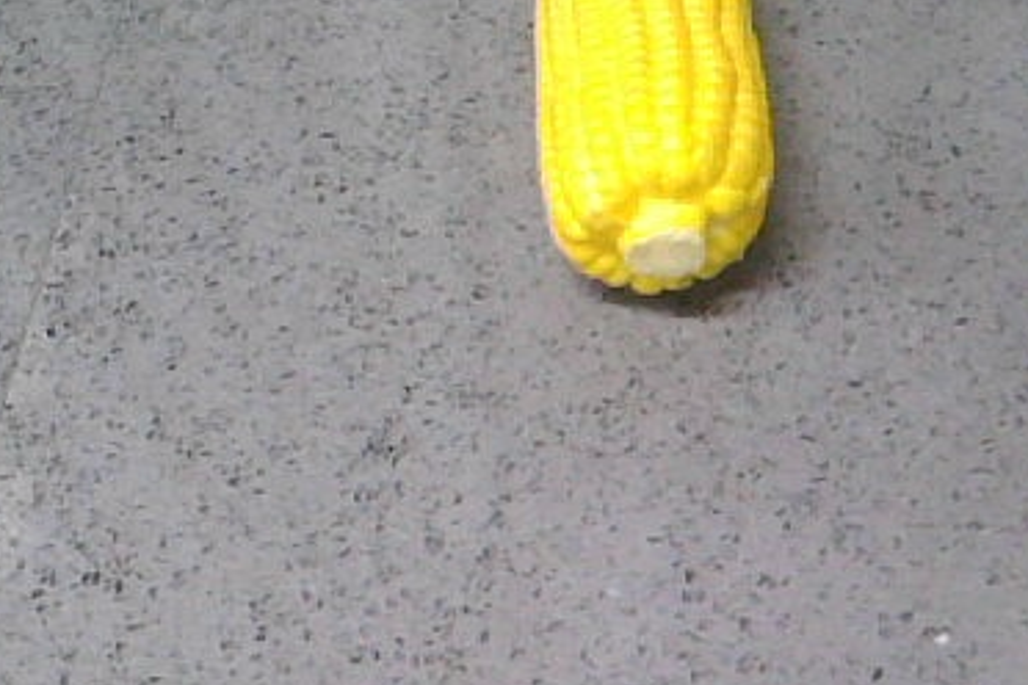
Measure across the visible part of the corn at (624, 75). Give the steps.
Actual size ≈ 4.9 cm
Edges: (540, 79), (761, 71)
Size in the image = √((761 − 540)² + (79 − 71)²) = 221 px
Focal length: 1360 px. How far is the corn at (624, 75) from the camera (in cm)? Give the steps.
Depth = focal length × actual size / size in the image = 1360 × 4.9 / 221 = 30.2 cm
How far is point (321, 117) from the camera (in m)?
0.345
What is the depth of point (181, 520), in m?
0.285
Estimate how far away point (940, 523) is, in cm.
28.0
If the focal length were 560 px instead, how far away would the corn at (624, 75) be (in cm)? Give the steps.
Depth = focal length × actual size / size in the image = 560 × 4.9 / 221 = 12.4 cm
